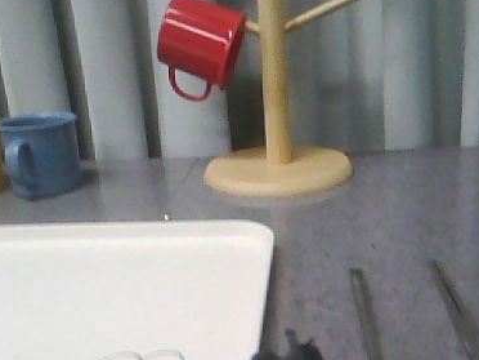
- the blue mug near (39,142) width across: 6.7 centimetres
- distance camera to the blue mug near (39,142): 59.0 centimetres
